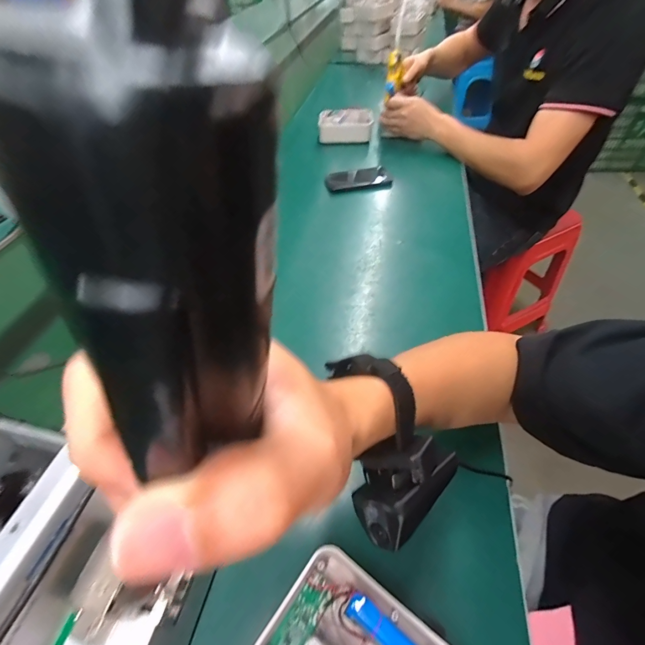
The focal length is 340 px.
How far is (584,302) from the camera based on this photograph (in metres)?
1.555

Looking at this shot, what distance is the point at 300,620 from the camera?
25.8 centimetres

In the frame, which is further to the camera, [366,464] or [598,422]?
[598,422]

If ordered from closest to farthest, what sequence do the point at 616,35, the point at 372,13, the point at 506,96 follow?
the point at 616,35 → the point at 506,96 → the point at 372,13

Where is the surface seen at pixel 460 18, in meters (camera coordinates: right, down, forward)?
(0.692, -1.519, 1.708)

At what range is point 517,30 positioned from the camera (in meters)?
0.688

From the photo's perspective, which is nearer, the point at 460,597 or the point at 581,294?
the point at 460,597

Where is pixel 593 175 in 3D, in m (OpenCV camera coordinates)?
(1.348, -0.732, 1.703)

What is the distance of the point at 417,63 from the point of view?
2.667ft

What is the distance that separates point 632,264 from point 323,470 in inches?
73.01

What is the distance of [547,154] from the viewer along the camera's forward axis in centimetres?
63.7

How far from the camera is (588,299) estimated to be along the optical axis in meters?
1.539

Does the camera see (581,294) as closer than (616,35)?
No

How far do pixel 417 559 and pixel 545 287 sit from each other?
1.224 meters

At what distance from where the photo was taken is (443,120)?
0.719m

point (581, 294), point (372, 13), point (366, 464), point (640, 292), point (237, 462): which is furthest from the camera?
point (581, 294)

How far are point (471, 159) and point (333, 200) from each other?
1.008ft

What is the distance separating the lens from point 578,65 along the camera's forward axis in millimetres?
679

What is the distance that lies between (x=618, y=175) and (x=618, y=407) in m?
2.092

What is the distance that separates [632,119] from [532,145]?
1.579 m

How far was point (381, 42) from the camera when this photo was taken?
3.651 feet

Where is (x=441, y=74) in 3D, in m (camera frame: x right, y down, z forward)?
(0.353, -0.737, 1.016)

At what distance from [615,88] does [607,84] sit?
0.017 m
